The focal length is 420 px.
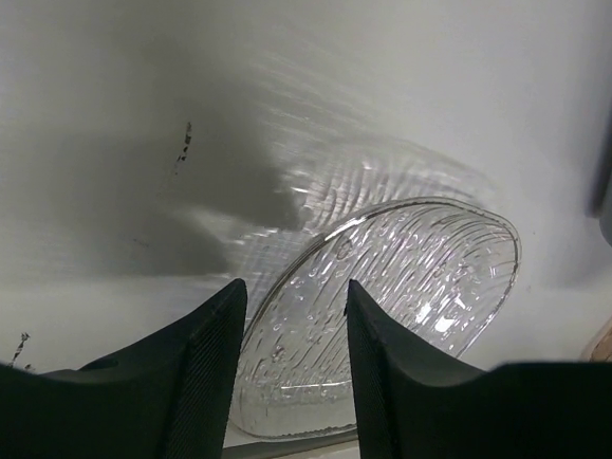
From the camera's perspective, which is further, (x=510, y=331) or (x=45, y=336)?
(x=510, y=331)

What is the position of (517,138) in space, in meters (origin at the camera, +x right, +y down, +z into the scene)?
(0.090, -0.039, 0.175)

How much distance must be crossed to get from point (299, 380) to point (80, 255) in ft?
0.429

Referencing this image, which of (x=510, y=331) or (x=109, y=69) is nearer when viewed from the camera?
(x=109, y=69)

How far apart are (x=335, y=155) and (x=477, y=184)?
0.251 feet

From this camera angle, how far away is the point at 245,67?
113 millimetres

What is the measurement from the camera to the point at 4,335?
0.129 m

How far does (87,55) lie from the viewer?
0.096m

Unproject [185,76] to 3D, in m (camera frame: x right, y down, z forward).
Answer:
(-0.031, -0.039, 0.108)

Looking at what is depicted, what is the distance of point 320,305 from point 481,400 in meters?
0.151

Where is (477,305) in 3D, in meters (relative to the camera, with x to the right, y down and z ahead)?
(0.103, 0.046, 0.247)

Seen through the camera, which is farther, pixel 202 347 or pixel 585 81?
pixel 585 81

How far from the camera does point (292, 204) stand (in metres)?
0.146

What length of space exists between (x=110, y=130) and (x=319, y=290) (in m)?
0.105

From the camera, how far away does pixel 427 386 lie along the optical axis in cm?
4.1

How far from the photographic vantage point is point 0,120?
0.316 feet

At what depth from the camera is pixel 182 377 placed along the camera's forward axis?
2.89 inches

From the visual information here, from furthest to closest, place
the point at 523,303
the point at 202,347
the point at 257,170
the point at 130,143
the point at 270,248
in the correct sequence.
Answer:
1. the point at 523,303
2. the point at 270,248
3. the point at 257,170
4. the point at 130,143
5. the point at 202,347

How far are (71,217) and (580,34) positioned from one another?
188 millimetres

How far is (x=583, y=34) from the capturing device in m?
0.156

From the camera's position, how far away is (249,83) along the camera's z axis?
0.116 metres

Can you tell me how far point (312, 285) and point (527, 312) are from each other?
7.50 inches

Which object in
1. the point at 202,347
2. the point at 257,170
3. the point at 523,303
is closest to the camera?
the point at 202,347
